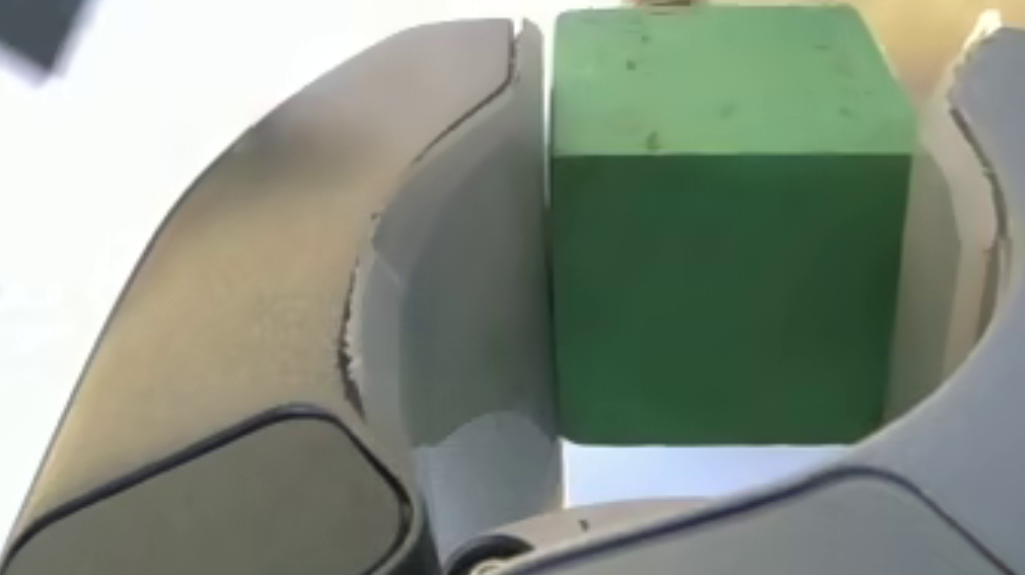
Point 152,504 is 132 millimetres above the table.
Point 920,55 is 0 millimetres above the table.
